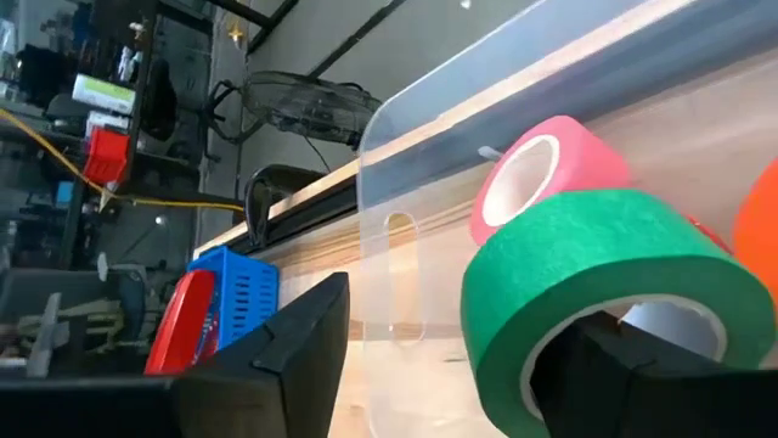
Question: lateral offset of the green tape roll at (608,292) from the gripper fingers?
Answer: 1.1 inches to the right

